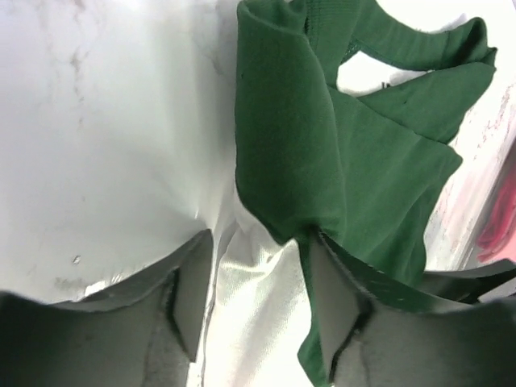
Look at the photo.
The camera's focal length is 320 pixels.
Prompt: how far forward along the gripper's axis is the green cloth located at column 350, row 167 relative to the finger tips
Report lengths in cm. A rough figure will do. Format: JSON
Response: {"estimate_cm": 6}

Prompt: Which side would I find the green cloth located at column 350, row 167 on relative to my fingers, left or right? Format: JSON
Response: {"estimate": "right"}

